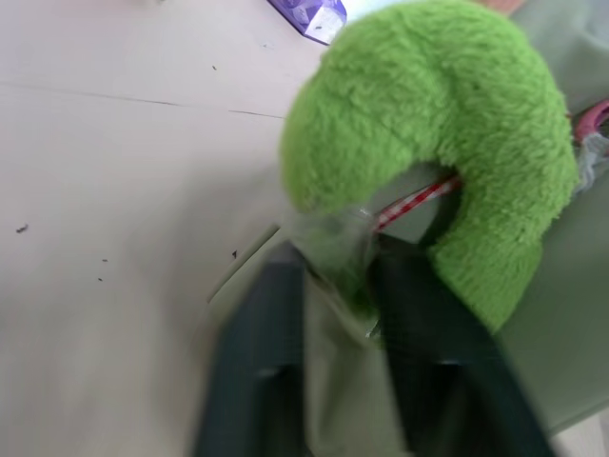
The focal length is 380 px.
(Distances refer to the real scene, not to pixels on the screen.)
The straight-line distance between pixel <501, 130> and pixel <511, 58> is 1.3 cm.
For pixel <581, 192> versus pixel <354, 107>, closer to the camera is pixel <354, 107>.
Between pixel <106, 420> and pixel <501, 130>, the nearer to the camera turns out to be pixel <501, 130>.
